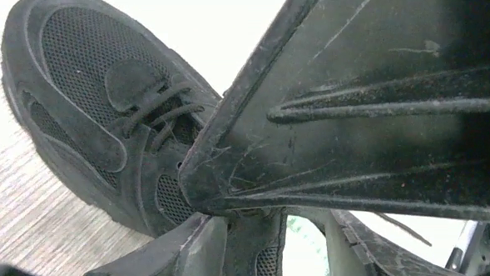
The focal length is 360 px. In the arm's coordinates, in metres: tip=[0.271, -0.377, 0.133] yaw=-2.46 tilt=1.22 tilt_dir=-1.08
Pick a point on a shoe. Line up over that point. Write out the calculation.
Shoe: pixel (113, 104)
Spot straight below the gripper: (273, 210)
Gap right in the image ~ -0.066 m
Gap up in the image ~ 0.052 m
Image right, in the arm's axes = (cos(yaw), sin(yaw)) = (cos(-2.46), sin(-2.46)) = (-0.777, -0.630)
Image up, in the arm's axes = (-sin(yaw), cos(yaw)) = (0.630, -0.777)
Move = gap right * image right + gap up * image up = -0.066 * (-0.777, -0.630) + 0.052 * (0.630, -0.777) = (0.084, 0.001) m
Target = tip + move = (0.271, -0.377) + (0.084, 0.001) = (0.355, -0.376) m
Length of the move = sqrt(0.084**2 + 0.001**2) = 0.084 m
Already lined up (within 0.02 m)? 0.084 >= 0.02, so no
